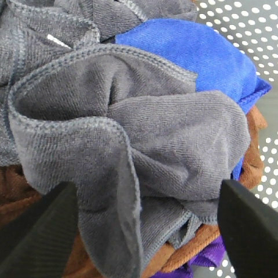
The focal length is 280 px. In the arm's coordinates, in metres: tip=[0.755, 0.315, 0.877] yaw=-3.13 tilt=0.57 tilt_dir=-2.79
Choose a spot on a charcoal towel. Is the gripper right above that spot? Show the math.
Charcoal towel: pixel (154, 133)
Going straight down, the gripper lands at: (128, 188)
Offset right in the picture ≈ 0.045 m
Offset up in the picture ≈ 0.013 m
Picture right, in the arm's axes = (cos(yaw), sin(yaw)) = (cos(-3.13), sin(-3.13)) = (-1.000, -0.012)
Picture up, in the arm's axes = (-sin(yaw), cos(yaw)) = (0.012, -1.000)
Move = offset right × picture right + offset up × picture up = 0.045 × (-1.000, -0.012) + 0.013 × (0.012, -1.000) = (-0.045, -0.014) m
Target = tip + move = (0.755, 0.315) + (-0.045, -0.014) = (0.710, 0.301) m
Length of the move = √((-0.045)² + (-0.014)²) = 0.047 m
Lined up (within 0.02 m)? 0.047 ≥ 0.02, so no
